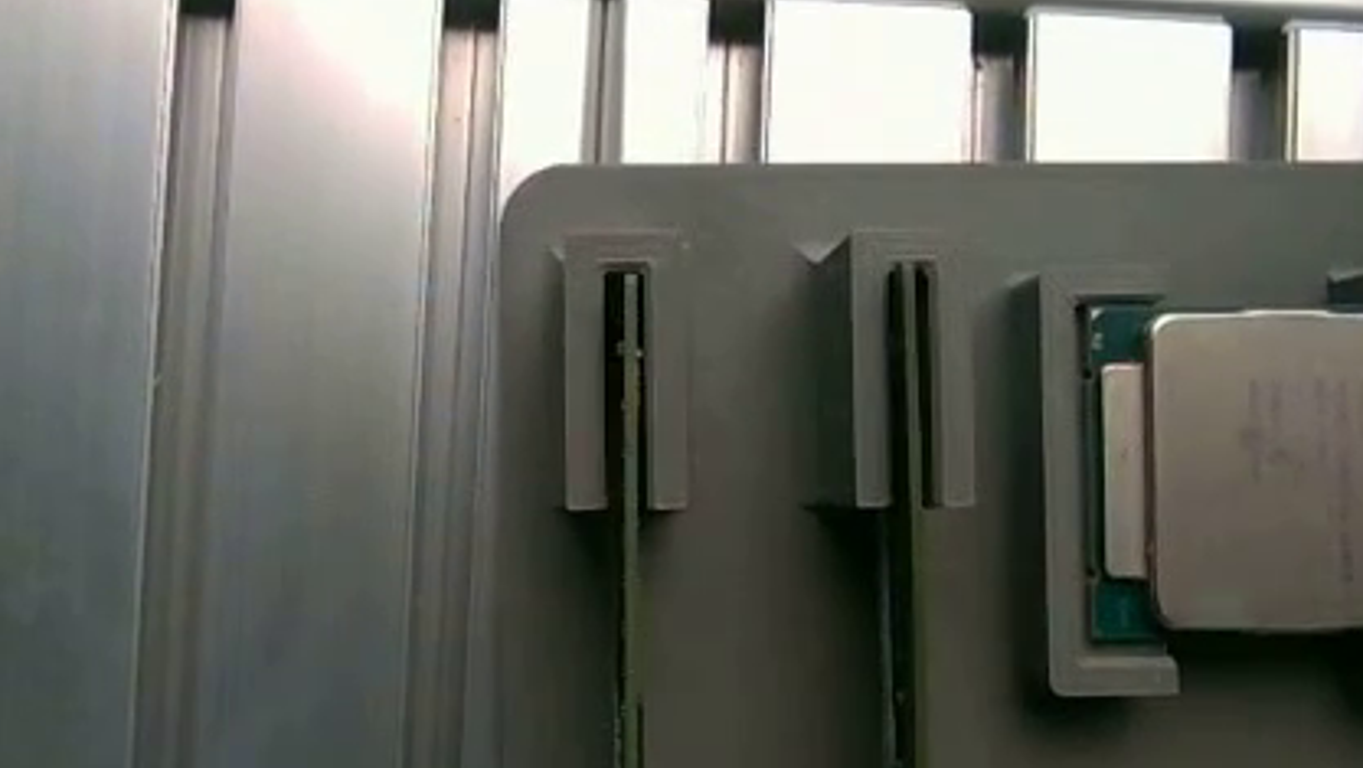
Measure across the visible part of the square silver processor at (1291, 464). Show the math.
Actual span ≈ 4.3 cm
Edge pixels: (1291, 312), (1291, 632)
Apparent span = 632 - 312 = 320 px
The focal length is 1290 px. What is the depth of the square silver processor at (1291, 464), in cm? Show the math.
Distance = focal length * actual span / apparent span = 1290 * 4.3 / 320 = 17.3 cm
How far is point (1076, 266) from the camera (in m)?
0.178
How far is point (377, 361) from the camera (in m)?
0.190
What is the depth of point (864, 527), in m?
0.184
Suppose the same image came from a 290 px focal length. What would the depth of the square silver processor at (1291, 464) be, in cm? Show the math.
Distance = focal length * actual span / apparent span = 290 * 4.3 / 320 = 3.9 cm
